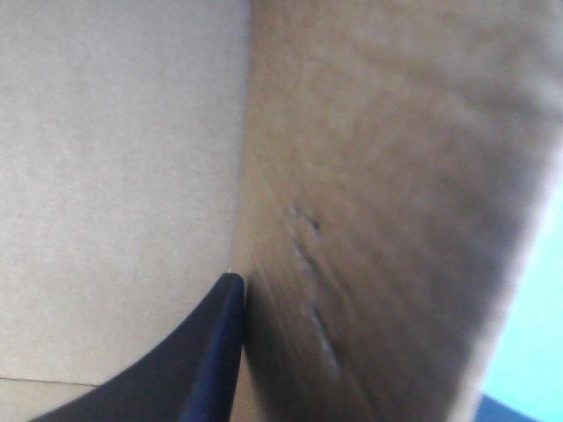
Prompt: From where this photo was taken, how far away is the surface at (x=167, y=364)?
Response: 7.5 cm, roughly.

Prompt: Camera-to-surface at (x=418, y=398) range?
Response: It's about 6.5 cm away.

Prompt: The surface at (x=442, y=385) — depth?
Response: Looks like 7.1 cm.

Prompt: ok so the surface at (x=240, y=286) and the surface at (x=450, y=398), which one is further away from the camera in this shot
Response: The surface at (x=240, y=286) is the more distant one.

